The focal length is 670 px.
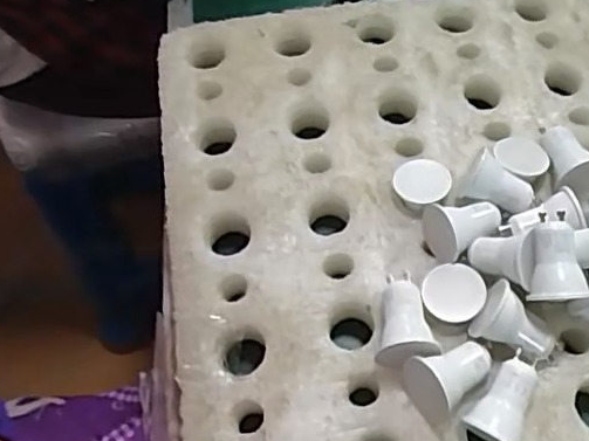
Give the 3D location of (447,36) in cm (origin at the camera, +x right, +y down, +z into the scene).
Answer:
(11.1, -13.3, 46.6)

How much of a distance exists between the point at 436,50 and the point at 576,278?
20.3 centimetres

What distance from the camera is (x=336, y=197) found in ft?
1.376

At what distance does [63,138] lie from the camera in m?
0.773

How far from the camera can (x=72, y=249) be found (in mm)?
962

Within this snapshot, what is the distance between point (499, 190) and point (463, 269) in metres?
0.053

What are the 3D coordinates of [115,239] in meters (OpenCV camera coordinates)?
(-0.224, 0.020, 0.923)

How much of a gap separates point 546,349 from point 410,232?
104mm

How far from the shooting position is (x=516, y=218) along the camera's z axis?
381 millimetres

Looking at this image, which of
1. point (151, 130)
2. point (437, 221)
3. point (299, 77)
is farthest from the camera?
point (151, 130)

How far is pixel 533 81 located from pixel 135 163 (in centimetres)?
49.6

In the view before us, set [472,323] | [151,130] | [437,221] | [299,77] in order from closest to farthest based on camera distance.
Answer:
[472,323] < [437,221] < [299,77] < [151,130]

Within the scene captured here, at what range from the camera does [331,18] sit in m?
0.480

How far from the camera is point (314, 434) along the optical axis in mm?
355

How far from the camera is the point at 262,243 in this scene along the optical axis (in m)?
0.404

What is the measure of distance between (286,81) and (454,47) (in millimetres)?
123

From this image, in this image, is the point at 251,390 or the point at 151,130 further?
the point at 151,130

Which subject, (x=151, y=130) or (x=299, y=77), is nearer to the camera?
(x=299, y=77)

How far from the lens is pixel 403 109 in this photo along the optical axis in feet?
1.482

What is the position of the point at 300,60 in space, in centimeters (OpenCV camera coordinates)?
(0.5, -11.2, 46.4)

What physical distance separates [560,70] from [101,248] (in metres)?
0.680

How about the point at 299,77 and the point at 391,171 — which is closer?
the point at 391,171

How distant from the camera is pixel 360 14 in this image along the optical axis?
1.583 feet
